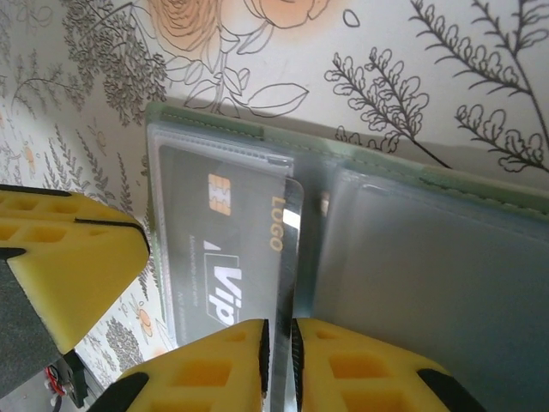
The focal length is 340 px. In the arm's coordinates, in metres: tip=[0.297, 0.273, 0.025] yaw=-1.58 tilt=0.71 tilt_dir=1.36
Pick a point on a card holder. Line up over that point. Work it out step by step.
Card holder: pixel (422, 257)
Going straight down, the gripper lands at: (287, 328)
Offset right in the picture ~ 0.033 m
Offset up in the picture ~ 0.031 m
Picture right, in the arm's axes = (cos(yaw), sin(yaw)) = (cos(-1.58), sin(-1.58)) = (-0.009, -1.000)
Picture up, in the arm's axes = (-sin(yaw), cos(yaw)) = (1.000, -0.009)
Move = offset right * picture right + offset up * picture up = 0.033 * (-0.009, -1.000) + 0.031 * (1.000, -0.009) = (0.031, -0.033) m
Goal = tip + move = (0.297, 0.273) + (0.031, -0.033) = (0.328, 0.240) m
Distance to move = sqrt(0.031**2 + (-0.033)**2) = 0.045 m
Lined up already (within 0.02 m)? 0.045 >= 0.02, so no
